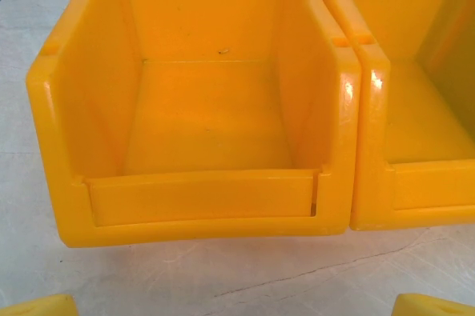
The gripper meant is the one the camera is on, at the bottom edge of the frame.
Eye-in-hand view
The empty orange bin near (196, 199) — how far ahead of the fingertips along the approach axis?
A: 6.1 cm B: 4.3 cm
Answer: B: 4.3 cm
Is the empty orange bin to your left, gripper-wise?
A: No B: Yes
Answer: B: Yes
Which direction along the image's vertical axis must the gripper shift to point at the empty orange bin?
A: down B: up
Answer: B: up
